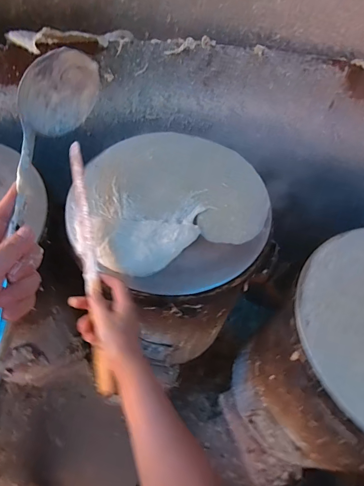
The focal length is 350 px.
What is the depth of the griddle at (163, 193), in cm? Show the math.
Endpoints: (90, 213), (271, 213)
Physical span ≈ 33.5 cm
Apparent span = 271 - 90 = 181 px
Distance = focal length · physical span / apparent span = 350 · 33.5 / 181 = 64.8 cm
